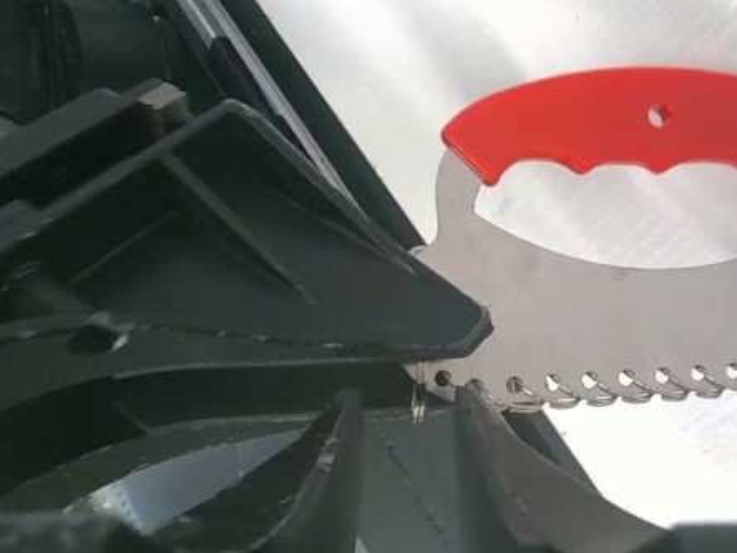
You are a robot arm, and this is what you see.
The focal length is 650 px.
Prompt: Of the two, the spot at pixel (530, 45) and the spot at pixel (619, 145), which is closest to the camera?
Response: Of the two, the spot at pixel (530, 45) and the spot at pixel (619, 145), the one nearest the camera is the spot at pixel (619, 145).

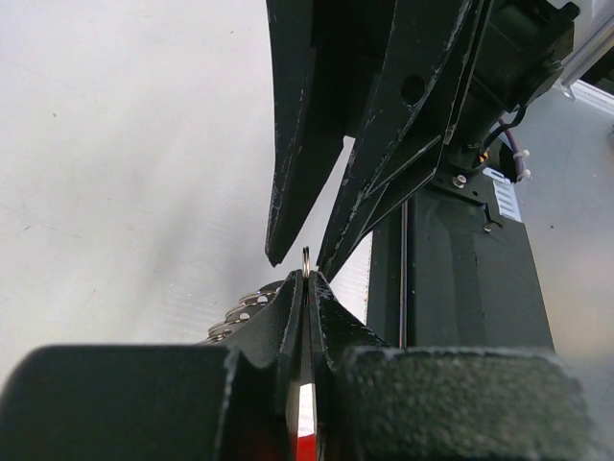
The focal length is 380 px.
Prompt: Of the two, the spot at pixel (153, 71) and the spot at pixel (421, 85), which is closest to the camera?
Response: Of the two, the spot at pixel (153, 71) and the spot at pixel (421, 85), the one nearest the camera is the spot at pixel (421, 85).

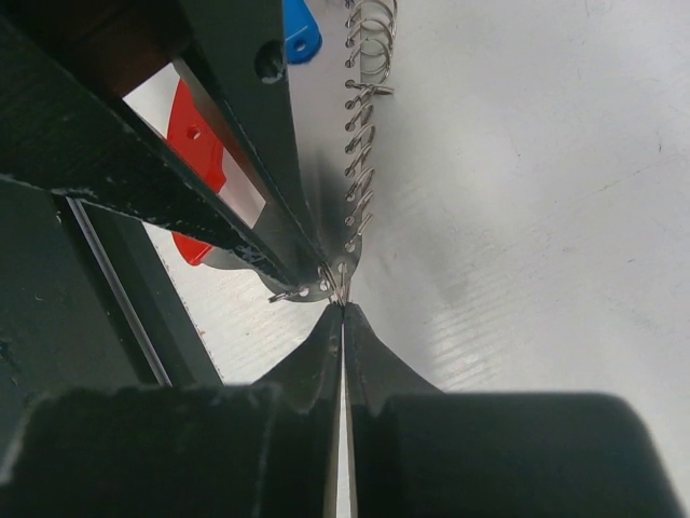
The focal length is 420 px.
Prompt: Of the two, the spot at pixel (662, 215) and the spot at pixel (217, 117), which is closest to the camera?
Response: Of the two, the spot at pixel (662, 215) and the spot at pixel (217, 117), the one nearest the camera is the spot at pixel (217, 117).

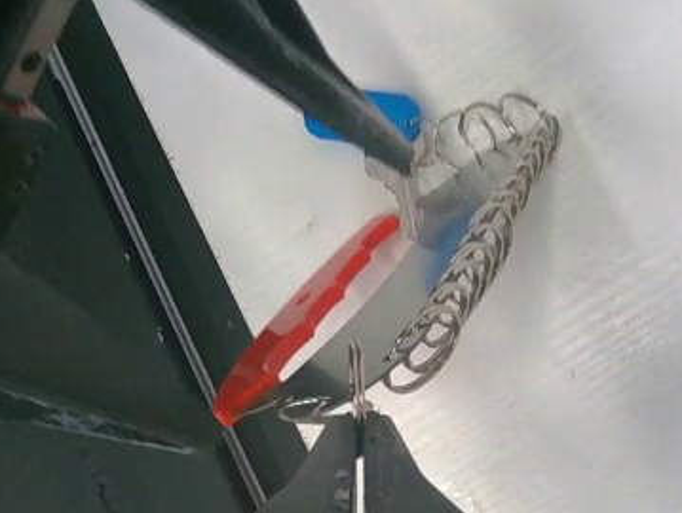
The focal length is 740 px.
Prompt: Of the two, the spot at pixel (458, 453) and the spot at pixel (80, 27), which is closest to the camera?
Response: Of the two, the spot at pixel (458, 453) and the spot at pixel (80, 27), the one nearest the camera is the spot at pixel (458, 453).

